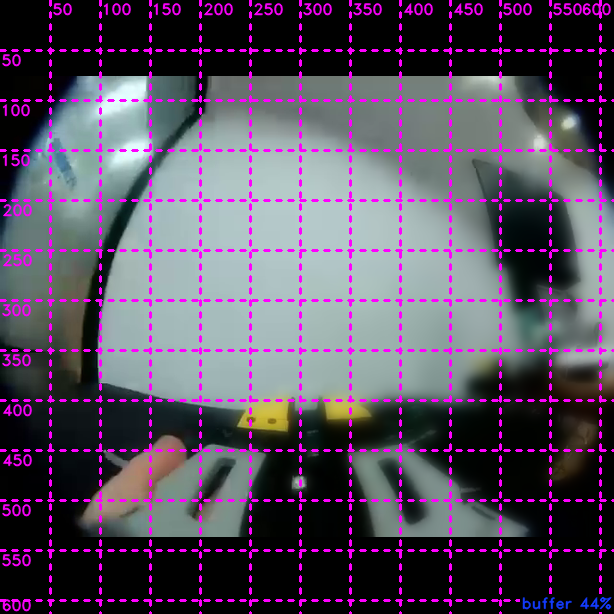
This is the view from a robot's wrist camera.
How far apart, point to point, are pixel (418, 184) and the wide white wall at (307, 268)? Estimated: 1410 mm.
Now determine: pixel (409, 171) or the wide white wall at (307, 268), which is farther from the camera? That's pixel (409, 171).
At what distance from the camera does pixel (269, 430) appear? Close to 69 mm.
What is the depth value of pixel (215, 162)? Looks like 700 mm.
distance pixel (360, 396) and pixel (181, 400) About 639 mm.
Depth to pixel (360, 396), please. Looks like 719 mm.
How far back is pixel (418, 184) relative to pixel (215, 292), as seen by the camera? Something like 710 mm.
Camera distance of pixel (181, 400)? 492 mm, roughly.
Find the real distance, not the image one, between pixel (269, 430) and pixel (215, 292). About 622 mm, straight-line.
